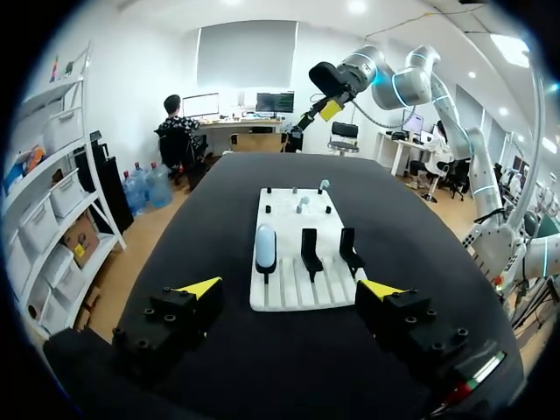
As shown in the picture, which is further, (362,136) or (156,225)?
(362,136)

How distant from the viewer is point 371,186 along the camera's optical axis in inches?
20.24

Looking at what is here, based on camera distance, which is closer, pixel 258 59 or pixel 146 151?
pixel 146 151

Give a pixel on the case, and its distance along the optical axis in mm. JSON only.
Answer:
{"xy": [264, 248], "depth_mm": 219}

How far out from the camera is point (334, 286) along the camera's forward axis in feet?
0.727

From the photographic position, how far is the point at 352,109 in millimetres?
2495

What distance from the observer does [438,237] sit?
1.061ft

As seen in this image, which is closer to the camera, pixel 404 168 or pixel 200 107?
pixel 200 107

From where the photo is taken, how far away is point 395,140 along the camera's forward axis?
204.3 centimetres

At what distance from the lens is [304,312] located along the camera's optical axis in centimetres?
19.7

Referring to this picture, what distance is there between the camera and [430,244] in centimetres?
30.4

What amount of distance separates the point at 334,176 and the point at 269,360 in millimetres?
517

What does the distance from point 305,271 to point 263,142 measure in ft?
4.655

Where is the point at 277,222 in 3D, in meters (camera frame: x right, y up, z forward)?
(-0.020, -0.016, 0.333)

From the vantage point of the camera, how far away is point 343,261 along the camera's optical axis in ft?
0.855

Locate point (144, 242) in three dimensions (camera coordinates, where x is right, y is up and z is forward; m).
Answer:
(-1.236, -0.250, 1.214)

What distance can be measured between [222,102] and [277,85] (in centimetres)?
89.1

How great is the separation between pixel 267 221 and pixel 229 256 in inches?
3.92
